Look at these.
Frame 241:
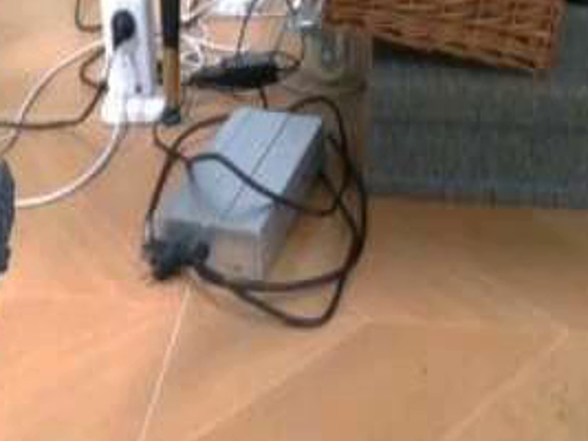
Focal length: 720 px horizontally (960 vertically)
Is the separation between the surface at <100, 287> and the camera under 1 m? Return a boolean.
true

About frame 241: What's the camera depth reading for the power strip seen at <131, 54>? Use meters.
around 1.073 m

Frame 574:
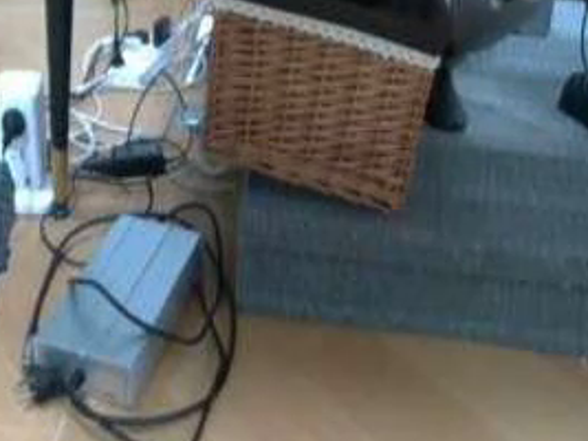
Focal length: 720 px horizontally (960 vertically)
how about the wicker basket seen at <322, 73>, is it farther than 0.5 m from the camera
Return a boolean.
true

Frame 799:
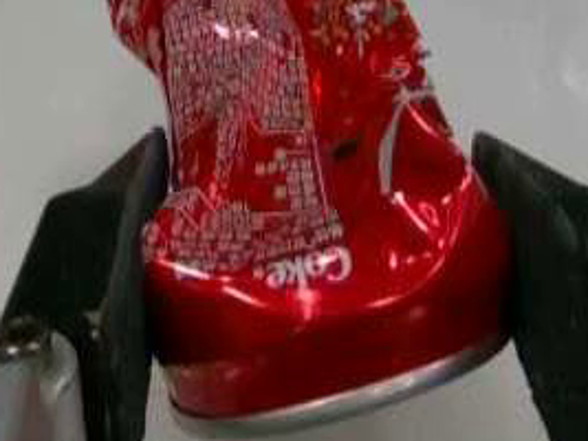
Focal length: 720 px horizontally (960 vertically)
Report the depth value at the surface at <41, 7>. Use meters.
around 0.289 m

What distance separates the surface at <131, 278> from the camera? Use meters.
around 0.108 m

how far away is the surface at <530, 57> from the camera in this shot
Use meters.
around 0.252 m

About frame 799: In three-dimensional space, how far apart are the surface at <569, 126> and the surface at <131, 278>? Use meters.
around 0.160 m

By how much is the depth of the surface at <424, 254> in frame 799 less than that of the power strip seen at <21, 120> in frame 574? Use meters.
0.969 m

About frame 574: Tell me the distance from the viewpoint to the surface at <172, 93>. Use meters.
around 1.485 m

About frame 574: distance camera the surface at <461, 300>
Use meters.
around 0.986 m

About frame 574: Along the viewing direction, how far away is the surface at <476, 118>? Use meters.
around 1.254 m

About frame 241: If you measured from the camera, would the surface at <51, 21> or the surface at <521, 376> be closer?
the surface at <521, 376>

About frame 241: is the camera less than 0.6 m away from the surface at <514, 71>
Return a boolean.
false

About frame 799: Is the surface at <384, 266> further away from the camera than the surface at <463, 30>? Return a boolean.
false

